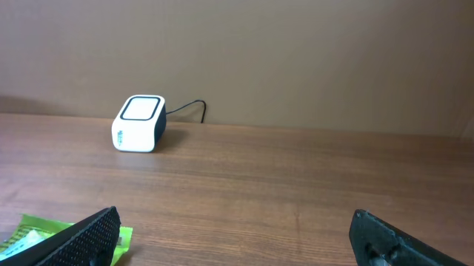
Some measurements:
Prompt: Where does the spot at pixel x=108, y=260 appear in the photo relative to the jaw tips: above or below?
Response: In the photo, the spot at pixel x=108, y=260 is below the jaw tips.

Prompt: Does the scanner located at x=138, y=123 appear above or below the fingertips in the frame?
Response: The scanner located at x=138, y=123 appears above the fingertips in the frame.

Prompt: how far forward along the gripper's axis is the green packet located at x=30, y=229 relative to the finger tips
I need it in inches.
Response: 5.3 inches.

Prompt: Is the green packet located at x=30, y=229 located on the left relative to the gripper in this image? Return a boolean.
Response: true

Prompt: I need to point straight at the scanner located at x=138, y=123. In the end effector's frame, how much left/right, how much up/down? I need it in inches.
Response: Go 7.7 inches to the left and 4.5 inches down.

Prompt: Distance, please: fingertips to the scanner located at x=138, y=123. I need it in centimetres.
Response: I estimate 43.5 centimetres.

